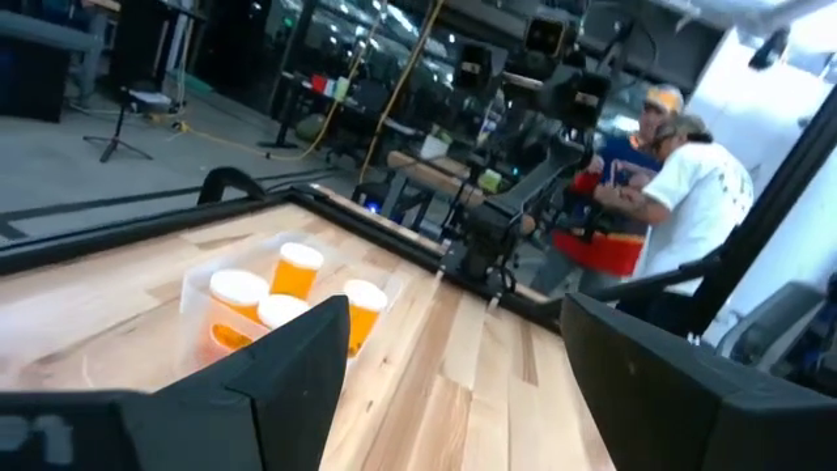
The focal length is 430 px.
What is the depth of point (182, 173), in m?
2.97
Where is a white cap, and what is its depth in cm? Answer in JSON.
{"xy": [239, 287], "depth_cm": 33.5}
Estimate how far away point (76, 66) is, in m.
3.09
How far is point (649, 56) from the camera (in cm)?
378.0
